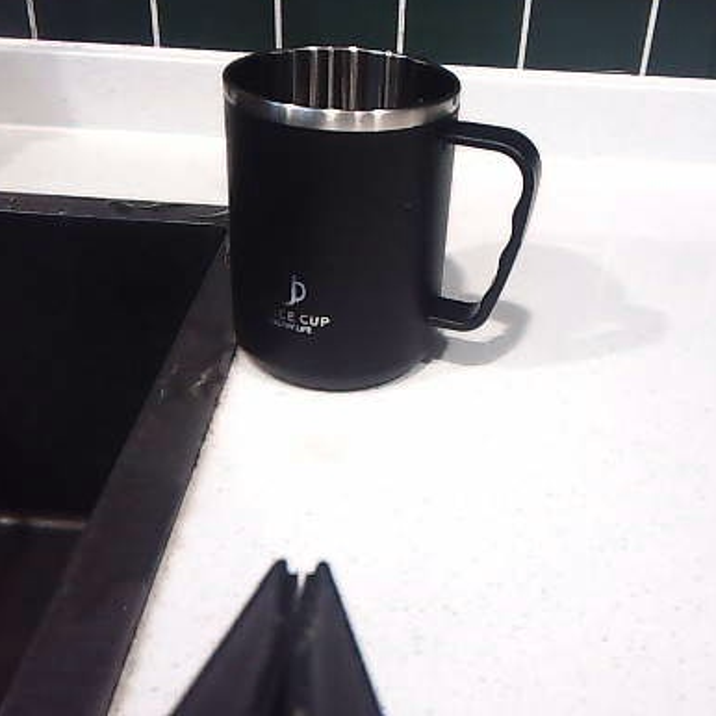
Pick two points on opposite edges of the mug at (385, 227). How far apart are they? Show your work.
Real size ≈ 12.8 cm
Edge pixels: (378, 52), (391, 378)
Size in the image = √((391 - 378)² + (378 - 52)²) = 326 px
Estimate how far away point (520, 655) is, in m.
0.22
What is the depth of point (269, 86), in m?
0.32
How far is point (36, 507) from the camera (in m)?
0.51
